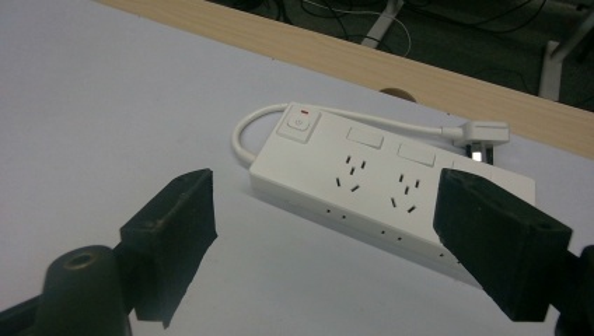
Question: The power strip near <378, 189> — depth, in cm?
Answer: About 23.3 centimetres.

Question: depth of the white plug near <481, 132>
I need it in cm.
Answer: It's about 25.2 centimetres away.

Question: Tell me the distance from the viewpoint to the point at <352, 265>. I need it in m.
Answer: About 0.227 metres.

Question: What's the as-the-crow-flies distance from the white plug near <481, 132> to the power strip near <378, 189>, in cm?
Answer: Roughly 10.4 centimetres in a straight line.

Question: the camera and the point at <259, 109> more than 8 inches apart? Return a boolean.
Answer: True

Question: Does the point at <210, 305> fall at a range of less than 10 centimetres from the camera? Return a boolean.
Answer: False

